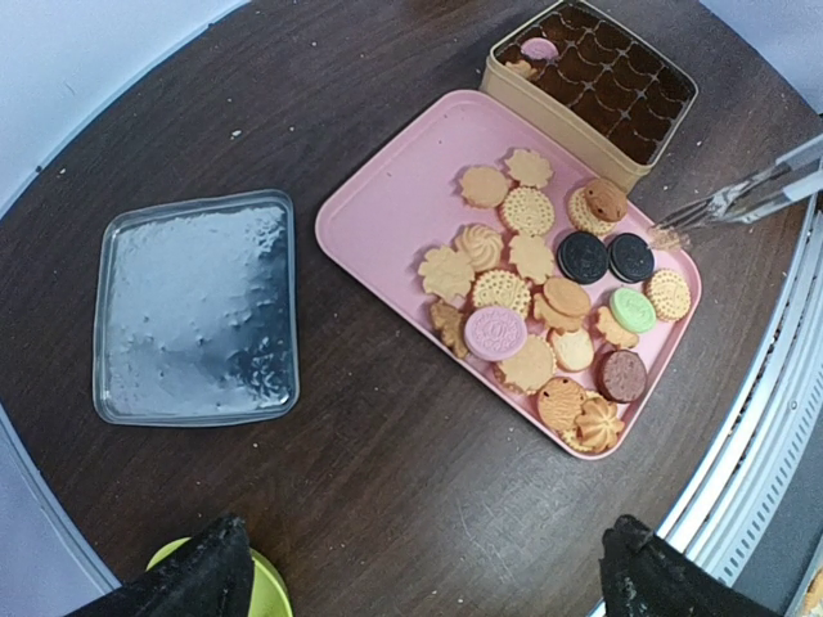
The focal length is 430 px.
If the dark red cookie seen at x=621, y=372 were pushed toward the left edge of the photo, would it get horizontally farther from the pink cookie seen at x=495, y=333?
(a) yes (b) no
b
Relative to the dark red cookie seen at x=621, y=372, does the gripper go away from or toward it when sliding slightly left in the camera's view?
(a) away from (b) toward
a
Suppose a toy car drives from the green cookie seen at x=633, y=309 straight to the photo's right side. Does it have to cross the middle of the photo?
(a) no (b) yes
a
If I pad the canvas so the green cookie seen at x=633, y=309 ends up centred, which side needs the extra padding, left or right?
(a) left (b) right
b
